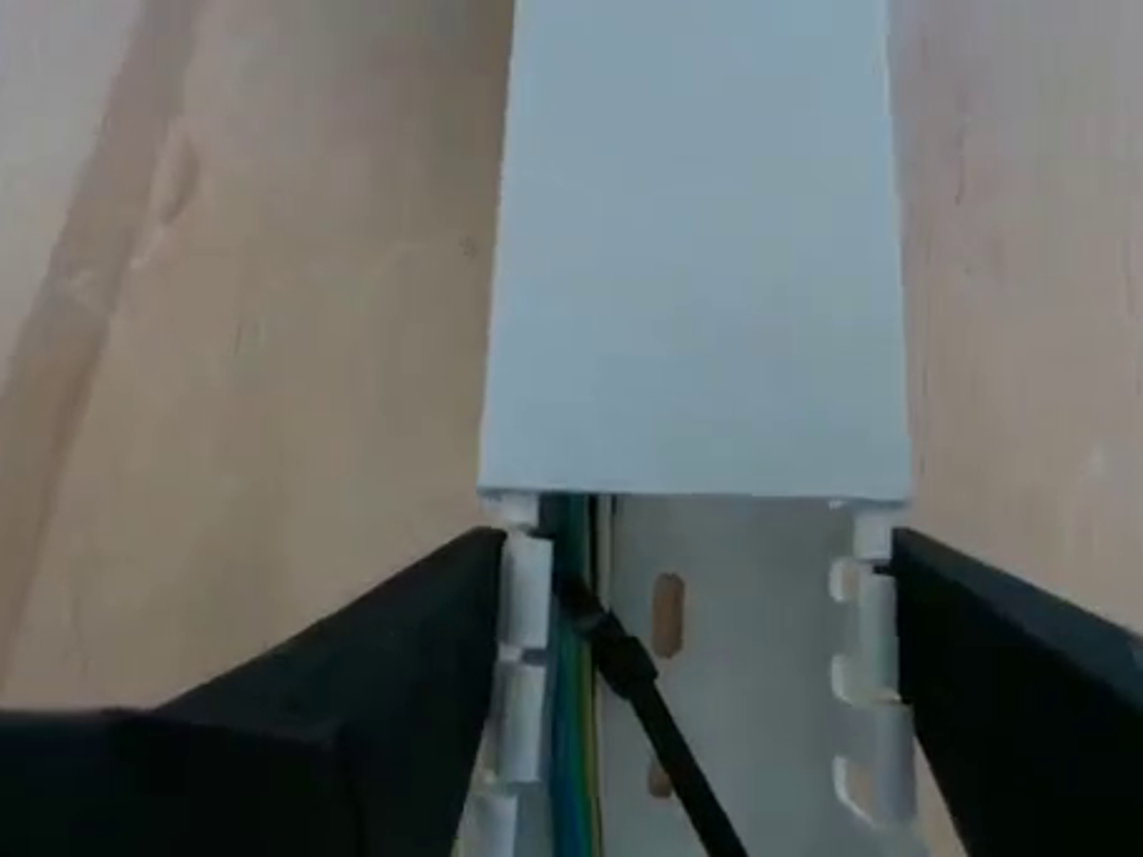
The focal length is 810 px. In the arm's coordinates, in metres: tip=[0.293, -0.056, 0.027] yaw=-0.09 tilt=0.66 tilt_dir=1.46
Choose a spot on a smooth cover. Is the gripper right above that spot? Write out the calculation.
Smooth cover: at (695, 231)
Going straight down, the gripper lands at: (656, 579)
Error right in the image ~ 0.002 m
Error up in the image ~ 0.035 m
Image right, in the arm's axes = (cos(yaw), sin(yaw)) = (cos(-0.09), sin(-0.09)) = (0.996, -0.090)
Image up, in the arm's axes = (-sin(yaw), cos(yaw)) = (0.090, 0.996)
Move = error right * image right + error up * image up = 0.002 * (0.996, -0.090) + 0.035 * (0.090, 0.996) = (0.005, 0.035) m
Target = tip + move = (0.293, -0.056) + (0.005, 0.035) = (0.298, -0.021) m
Length of the move = sqrt(0.005**2 + 0.035**2) = 0.035 m
Lined up (within 0.02 m)? 0.035 >= 0.02, so no
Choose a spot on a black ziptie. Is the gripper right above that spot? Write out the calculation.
Black ziptie: at (675, 747)
Going straight down, the gripper lands at: (656, 579)
Error right in the image ~ 0.001 m
Error up in the image ~ -0.026 m
Image right, in the arm's axes = (cos(yaw), sin(yaw)) = (cos(-0.09), sin(-0.09)) = (0.996, -0.090)
Image up, in the arm's axes = (-sin(yaw), cos(yaw)) = (0.090, 0.996)
Move = error right * image right + error up * image up = 0.001 * (0.996, -0.090) + (-0.026) * (0.090, 0.996) = (-0.001, -0.026) m
Target = tip + move = (0.293, -0.056) + (-0.001, -0.026) = (0.292, -0.082) m
Length of the move = sqrt((-0.001)**2 + (-0.026)**2) = 0.026 m
Lined up (within 0.02 m)? 0.026 >= 0.02, so no
